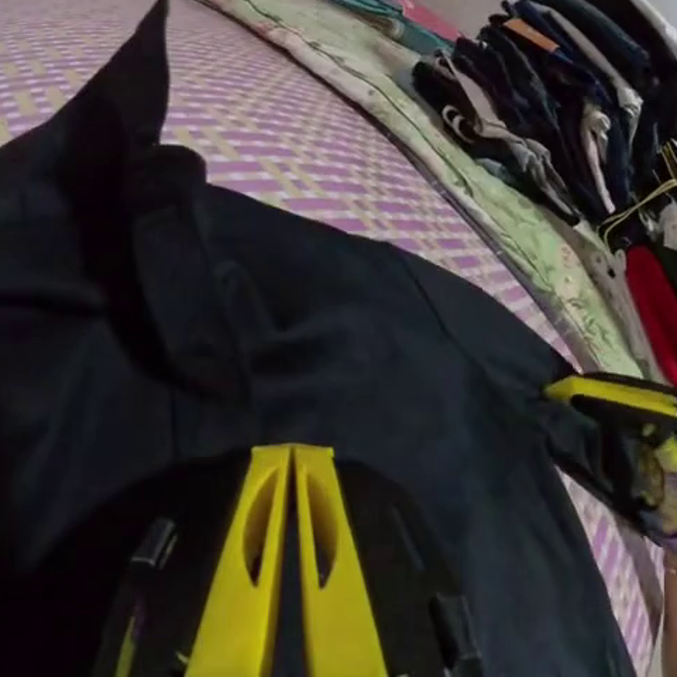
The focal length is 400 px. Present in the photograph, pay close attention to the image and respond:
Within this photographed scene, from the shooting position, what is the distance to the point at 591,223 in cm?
75.2

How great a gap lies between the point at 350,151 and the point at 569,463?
38.9 centimetres

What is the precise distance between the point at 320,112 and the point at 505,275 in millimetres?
309

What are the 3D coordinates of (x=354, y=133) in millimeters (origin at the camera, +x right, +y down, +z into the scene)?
(24, -270, 500)

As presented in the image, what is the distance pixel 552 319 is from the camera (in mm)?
478

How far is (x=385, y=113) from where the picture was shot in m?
0.555

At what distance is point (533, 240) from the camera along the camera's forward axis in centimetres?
51.2

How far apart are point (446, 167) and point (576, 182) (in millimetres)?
304

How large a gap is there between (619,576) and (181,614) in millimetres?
395

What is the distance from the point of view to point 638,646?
238mm

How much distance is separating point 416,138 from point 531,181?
8.66 inches

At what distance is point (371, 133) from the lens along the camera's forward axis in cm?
53.9

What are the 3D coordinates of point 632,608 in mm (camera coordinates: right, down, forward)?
(293, 229, 259)

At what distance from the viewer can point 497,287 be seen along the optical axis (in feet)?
1.442

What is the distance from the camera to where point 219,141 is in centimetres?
32.0

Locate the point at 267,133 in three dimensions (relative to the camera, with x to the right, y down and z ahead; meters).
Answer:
(-0.065, -0.206, 0.374)

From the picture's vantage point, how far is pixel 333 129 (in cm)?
47.1
